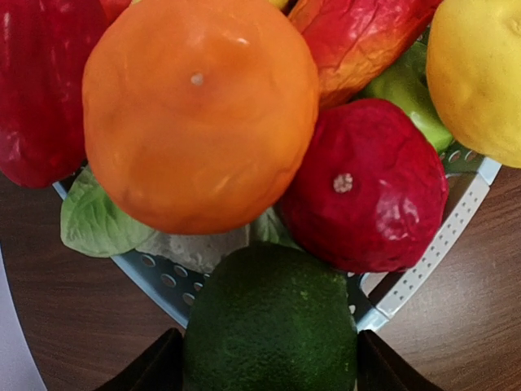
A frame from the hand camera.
(1) The red pepper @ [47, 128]'s position minus the fingertip position, in camera axes x forward, y left, z up, units of inches: what is it?
Solution: (-0.7, 3.3, 3.2)
